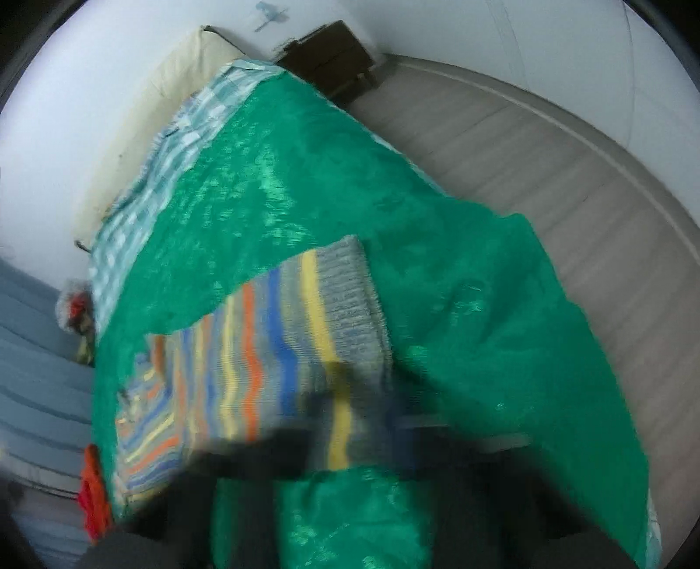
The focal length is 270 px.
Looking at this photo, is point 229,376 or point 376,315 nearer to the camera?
point 376,315

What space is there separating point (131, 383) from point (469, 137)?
1123 mm

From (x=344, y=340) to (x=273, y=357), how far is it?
1.87 inches

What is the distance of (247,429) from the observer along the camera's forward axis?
0.438 ft

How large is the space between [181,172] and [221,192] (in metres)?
0.73

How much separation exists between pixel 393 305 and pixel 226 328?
0.12m

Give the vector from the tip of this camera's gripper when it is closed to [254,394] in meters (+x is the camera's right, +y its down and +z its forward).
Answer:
(-0.058, 0.017, 0.010)

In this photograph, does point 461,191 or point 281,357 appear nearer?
point 281,357

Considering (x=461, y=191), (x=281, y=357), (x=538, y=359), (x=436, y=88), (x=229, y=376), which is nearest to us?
(x=538, y=359)

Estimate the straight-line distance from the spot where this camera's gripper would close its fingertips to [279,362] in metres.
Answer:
0.04

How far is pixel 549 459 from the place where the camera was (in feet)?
0.21

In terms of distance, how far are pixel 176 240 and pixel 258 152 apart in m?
0.24

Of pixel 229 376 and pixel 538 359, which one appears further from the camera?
pixel 229 376

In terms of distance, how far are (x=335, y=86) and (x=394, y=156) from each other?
1368mm

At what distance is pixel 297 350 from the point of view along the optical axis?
5.02 inches

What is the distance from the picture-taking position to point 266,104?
1.388ft

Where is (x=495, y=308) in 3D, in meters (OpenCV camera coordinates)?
(0.054, 0.003, 0.093)

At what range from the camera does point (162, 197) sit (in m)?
0.87

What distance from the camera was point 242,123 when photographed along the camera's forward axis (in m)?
0.47

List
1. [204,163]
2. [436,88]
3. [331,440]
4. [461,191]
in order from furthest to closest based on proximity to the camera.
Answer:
[436,88]
[461,191]
[204,163]
[331,440]

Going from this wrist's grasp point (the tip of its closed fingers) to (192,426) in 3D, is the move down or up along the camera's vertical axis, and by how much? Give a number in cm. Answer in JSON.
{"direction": "down", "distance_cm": 7.6}

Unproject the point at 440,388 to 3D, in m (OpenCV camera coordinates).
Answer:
(0.032, 0.033, 0.094)

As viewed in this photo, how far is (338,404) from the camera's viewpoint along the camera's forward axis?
4.35 inches

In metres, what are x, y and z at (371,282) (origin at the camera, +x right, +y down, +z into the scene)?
(0.007, -0.008, 0.116)

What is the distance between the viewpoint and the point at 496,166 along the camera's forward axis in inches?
25.66

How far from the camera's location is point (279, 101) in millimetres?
373

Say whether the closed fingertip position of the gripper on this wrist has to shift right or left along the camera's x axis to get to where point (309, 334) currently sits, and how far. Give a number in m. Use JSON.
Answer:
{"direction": "left", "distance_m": 0.022}
